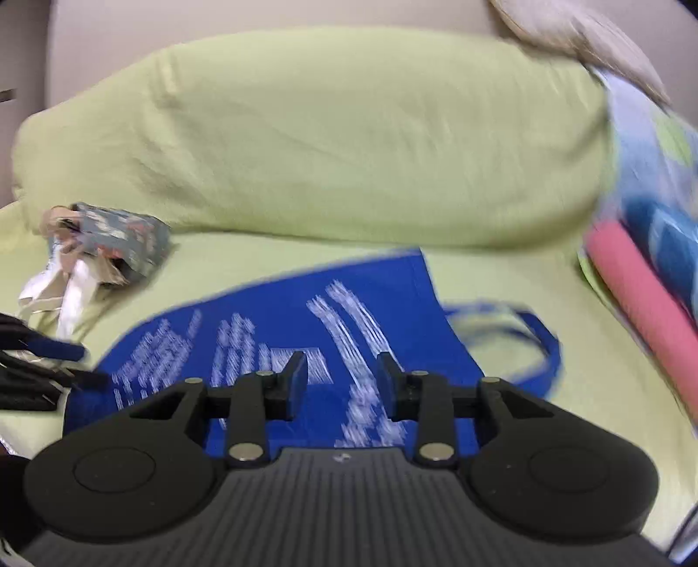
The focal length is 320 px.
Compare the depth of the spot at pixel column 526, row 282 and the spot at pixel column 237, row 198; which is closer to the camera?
the spot at pixel column 526, row 282
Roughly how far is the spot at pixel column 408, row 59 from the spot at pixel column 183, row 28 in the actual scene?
approx. 24.5 in
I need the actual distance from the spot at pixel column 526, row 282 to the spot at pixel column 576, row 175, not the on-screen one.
approx. 8.7 in
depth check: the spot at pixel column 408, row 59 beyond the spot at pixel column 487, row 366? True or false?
true
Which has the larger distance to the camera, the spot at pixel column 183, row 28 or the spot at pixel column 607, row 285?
the spot at pixel column 183, row 28
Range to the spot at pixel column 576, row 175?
approx. 17.1 in
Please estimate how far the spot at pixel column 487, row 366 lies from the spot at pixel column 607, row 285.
approx. 14.7 in
